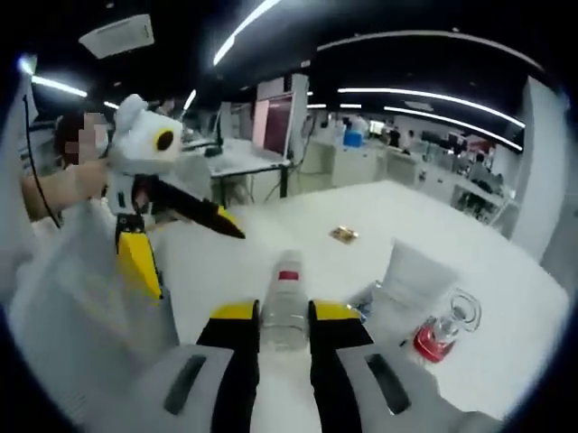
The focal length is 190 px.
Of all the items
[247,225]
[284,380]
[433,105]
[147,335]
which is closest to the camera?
[284,380]

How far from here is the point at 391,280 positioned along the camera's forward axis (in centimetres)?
12.8

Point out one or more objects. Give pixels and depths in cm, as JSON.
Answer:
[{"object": "bottle", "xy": [285, 311], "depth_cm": 9.6}]

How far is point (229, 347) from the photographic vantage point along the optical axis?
0.205 feet

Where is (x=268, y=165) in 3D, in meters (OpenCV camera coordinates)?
(-0.056, -0.169, 0.609)

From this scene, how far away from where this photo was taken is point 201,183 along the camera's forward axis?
1701 mm

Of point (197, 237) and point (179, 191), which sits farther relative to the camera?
point (197, 237)

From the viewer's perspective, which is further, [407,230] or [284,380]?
[407,230]

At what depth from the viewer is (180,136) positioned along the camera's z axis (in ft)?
0.566

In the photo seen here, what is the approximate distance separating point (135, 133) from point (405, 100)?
5.116m

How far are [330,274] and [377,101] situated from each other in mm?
4933

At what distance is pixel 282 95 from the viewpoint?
58.1 cm

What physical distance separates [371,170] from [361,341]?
2.643 m

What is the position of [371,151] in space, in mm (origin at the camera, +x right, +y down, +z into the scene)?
(1225, -948, 2431)

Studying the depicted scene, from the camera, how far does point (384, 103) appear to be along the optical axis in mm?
3620

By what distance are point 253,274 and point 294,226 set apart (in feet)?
0.688

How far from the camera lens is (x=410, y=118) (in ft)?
11.240

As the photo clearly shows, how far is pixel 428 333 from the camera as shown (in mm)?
100
